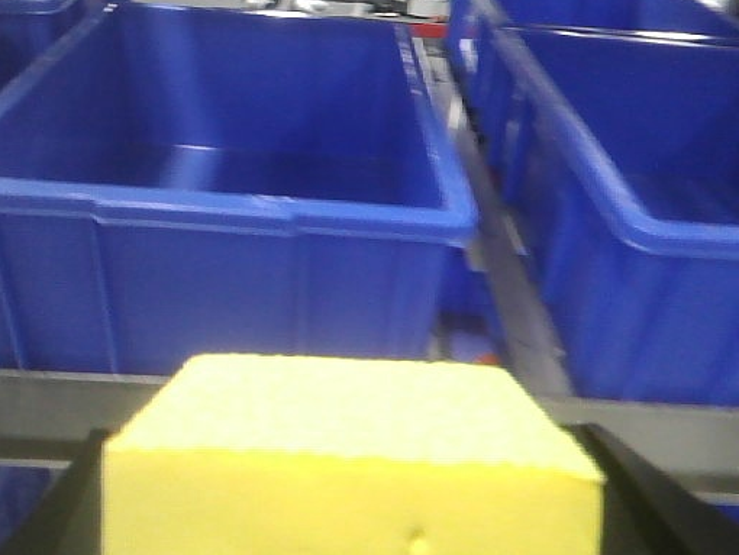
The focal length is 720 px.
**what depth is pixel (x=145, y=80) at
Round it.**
It's about 0.85 m away.

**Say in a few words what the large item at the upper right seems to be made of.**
Hard plastic

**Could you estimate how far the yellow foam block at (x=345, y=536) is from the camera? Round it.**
The camera is 0.08 m from the yellow foam block at (x=345, y=536).

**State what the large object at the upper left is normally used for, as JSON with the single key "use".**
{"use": "storing and sorting items"}

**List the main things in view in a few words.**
Blue bins, a yellow block, grey rack rails

